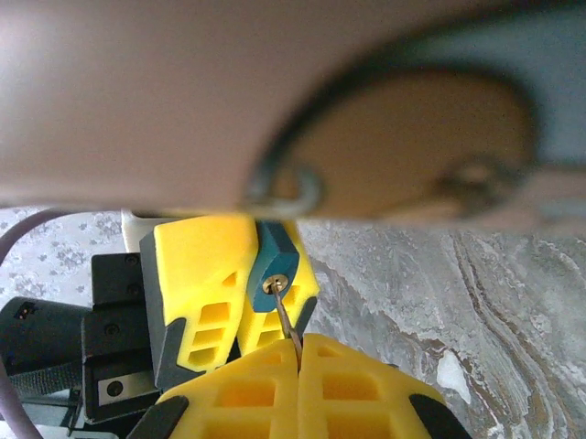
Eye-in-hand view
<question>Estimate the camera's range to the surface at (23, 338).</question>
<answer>7.7in</answer>
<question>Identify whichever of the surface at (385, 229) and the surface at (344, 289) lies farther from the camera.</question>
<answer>The surface at (344, 289)</answer>
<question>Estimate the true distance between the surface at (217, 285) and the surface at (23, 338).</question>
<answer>6.3in</answer>
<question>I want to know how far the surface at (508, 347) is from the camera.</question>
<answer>4.8in</answer>
